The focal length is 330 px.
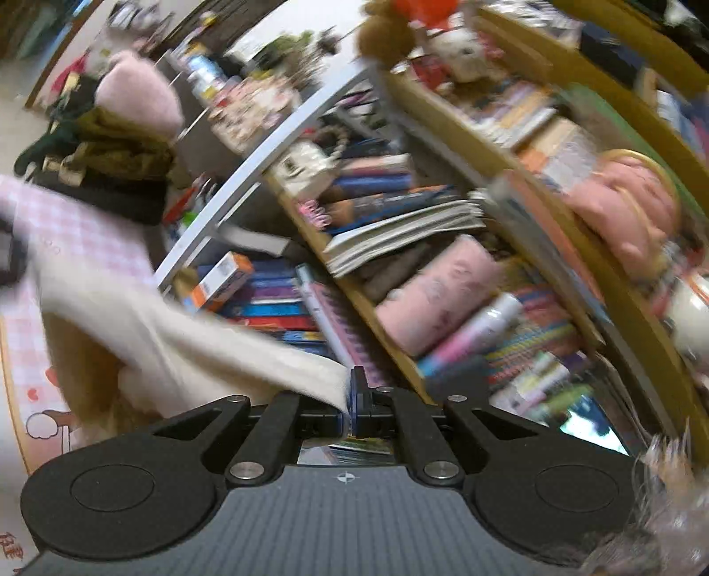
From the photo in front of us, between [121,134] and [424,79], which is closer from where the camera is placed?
[424,79]

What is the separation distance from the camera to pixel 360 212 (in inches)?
20.41

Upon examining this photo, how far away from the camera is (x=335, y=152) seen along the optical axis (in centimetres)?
54.1

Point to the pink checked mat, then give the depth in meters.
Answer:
[75, 239], 0.494 meters

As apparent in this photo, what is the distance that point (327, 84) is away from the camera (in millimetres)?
537

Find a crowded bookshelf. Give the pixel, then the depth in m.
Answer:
(442, 247), 0.420 m

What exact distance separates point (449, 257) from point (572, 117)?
0.419m

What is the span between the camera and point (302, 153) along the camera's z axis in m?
0.543

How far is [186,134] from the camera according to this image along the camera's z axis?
0.798m

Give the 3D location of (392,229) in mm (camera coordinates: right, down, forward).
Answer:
(65, -84, 423)

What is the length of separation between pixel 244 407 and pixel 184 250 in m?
0.596

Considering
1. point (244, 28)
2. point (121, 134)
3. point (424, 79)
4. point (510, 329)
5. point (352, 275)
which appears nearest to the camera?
point (510, 329)

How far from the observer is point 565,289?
36.9cm

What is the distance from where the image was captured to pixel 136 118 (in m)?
0.648

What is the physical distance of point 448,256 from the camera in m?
0.400

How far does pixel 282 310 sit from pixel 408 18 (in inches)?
24.12

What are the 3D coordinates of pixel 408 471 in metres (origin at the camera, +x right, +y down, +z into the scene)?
(0.013, 0.034, 0.056)

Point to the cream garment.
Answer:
[177,337]

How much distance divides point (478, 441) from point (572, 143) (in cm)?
61.9

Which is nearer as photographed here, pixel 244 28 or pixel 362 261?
pixel 362 261
